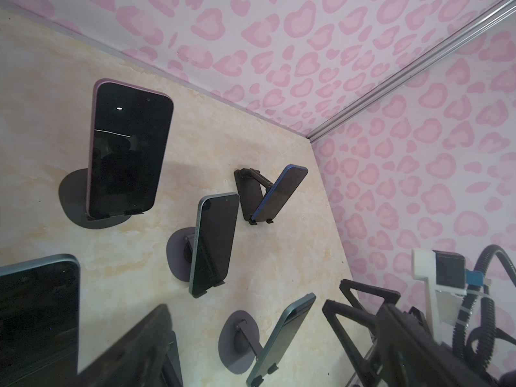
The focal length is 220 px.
Q: What's the along-axis gap between the gripper tips and the small grey stand located at column 179, row 243? Use a full sentence.
A: Depth-wise, along the approach, the small grey stand located at column 179, row 243 lies in front of the fingers by 0.223 m.
Q: From the tips of the fingers, how far is it to the blue phone located at column 293, row 173? Use a full sentence.
A: Measured at the fingertips, my distance to the blue phone located at column 293, row 173 is 0.341 m.
Q: The small grey stand located at column 179, row 243 is on the left or the right of the end effector? Use a full sentence.
A: Compared with the jaws, the small grey stand located at column 179, row 243 is off to the left.
Q: Robot, is the round stand located at column 72, row 188 under 0.15 m from your finger tips? (yes/no)
A: no
